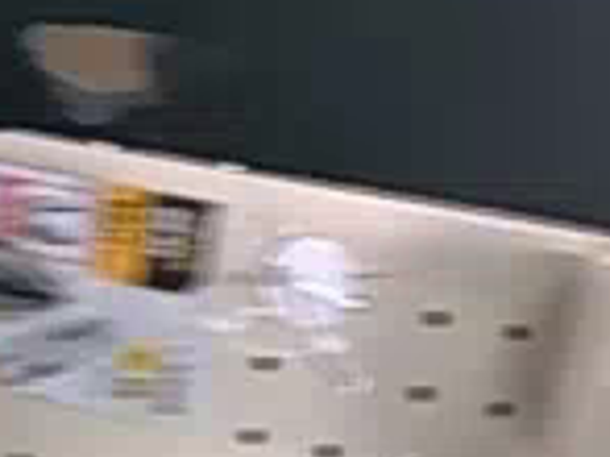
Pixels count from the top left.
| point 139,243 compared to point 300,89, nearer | Point 139,243 |
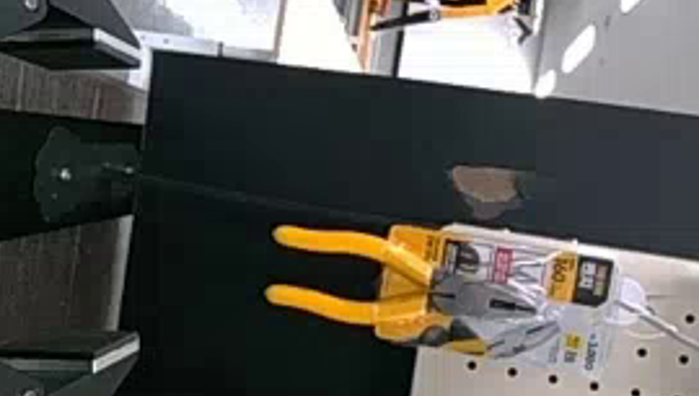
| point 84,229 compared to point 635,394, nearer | Point 635,394 |
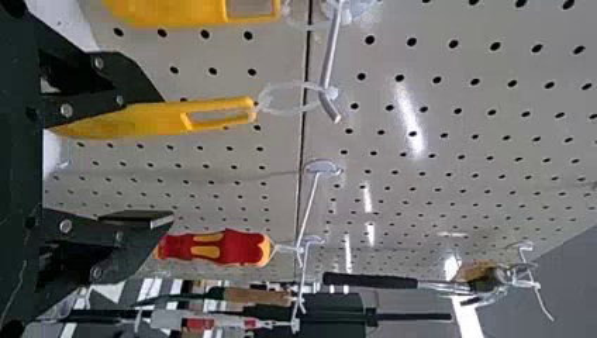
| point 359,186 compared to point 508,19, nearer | Point 508,19 |
